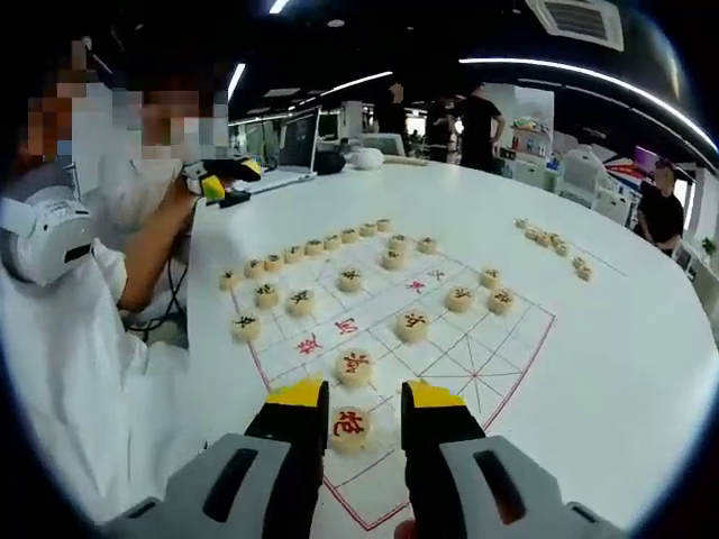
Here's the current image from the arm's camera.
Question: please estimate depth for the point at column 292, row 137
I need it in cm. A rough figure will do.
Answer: 82

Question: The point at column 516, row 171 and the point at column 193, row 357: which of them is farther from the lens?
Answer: point at column 516, row 171

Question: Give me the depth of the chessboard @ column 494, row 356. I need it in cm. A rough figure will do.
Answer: 16

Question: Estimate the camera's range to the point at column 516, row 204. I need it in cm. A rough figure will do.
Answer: 52

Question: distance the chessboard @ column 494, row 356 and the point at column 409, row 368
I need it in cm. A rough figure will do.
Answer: 7

